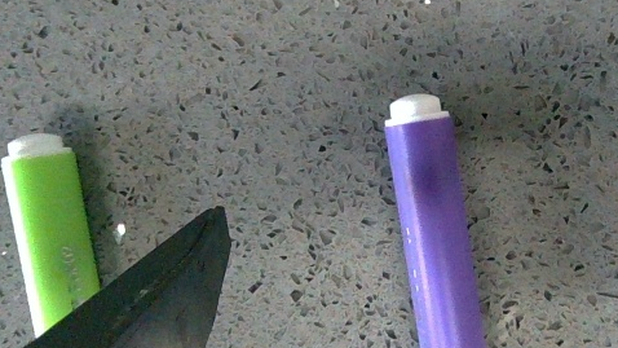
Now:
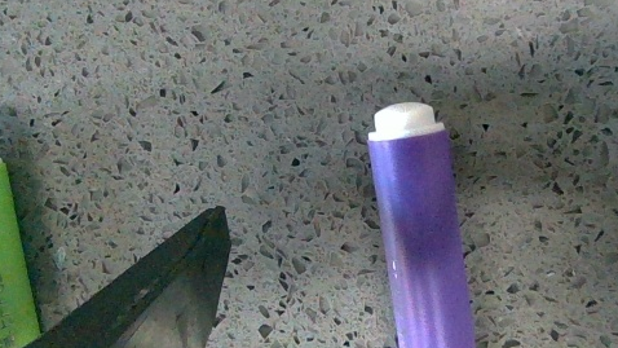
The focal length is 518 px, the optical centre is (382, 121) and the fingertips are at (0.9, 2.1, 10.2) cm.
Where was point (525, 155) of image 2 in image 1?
[519, 139]
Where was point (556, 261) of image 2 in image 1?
[548, 231]
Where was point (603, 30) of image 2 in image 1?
[583, 31]
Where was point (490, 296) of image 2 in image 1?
[491, 262]
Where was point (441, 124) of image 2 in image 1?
[446, 112]
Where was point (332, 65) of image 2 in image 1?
[353, 65]
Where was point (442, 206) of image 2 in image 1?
[448, 183]
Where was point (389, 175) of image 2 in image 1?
[403, 159]
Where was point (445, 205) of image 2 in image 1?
[450, 182]
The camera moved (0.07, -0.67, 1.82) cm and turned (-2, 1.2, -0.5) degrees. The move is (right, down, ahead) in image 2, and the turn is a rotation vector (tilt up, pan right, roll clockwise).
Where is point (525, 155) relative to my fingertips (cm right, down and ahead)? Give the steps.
Match in image 1: (519, 139)
Lens distortion: small
With the camera's turn undone = (519, 139) rotated by (2, -1.2, 0.5) degrees = (507, 122)
Shift in y = 122 − 155 = -33 px
Pixels from centre = 122 − 121 = 1 px
Depth = (focal length × move down − pixels from centre × move ahead) ÷ shift = (518 × (-0.67) − 1 × 1.82) ÷ (-33) = (-347.06 − 1.82) ÷ (-33) = -348.88 ÷ (-33) = 10.6 cm
Right of the camera = (x − centre x) × depth ÷ focal length = (525 − 382) × 10.6 ÷ 518 = 2.9 cm
Down from the camera = (y − centre y) × depth ÷ focal length = (155 − 121) × 10.6 ÷ 518 = 0.7 cm
From the fingertips = (right, down, depth) − fingertips = (2.9, 0.7, 10.6) − (0.9, 2.1, 10.2) = (2.0, -1.4, 0.4) cm
Is that point where the fingertips would close? maybe
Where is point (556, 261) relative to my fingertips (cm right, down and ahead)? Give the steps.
Match in image 1: (548, 231)
Lens distortion: small
With the camera's turn undone = (548, 231) rotated by (2, -1.2, 0.5) degrees = (534, 213)
Shift in y = 213 − 261 = -48 px
Pixels from centre = 213 − 121 = 92 px
Depth = (focal length × move down − pixels from centre × move ahead) ÷ shift = (518 × (-0.67) − 92 × 1.82) ÷ (-48) = (-347.06 − 167.44) ÷ (-48) = -514.5 ÷ (-48) = 10.7 cm
Right of the camera = (x − centre x) × depth ÷ focal length = (556 − 382) × 10.7 ÷ 518 = 3.6 cm
Down from the camera = (y − centre y) × depth ÷ focal length = (261 − 121) × 10.7 ÷ 518 = 2.9 cm
From the fingertips = (right, down, depth) − fingertips = (3.6, 2.9, 10.7) − (0.9, 2.1, 10.2) = (2.7, 0.8, 0.5) cm
Is that point where the fingertips would close? maybe
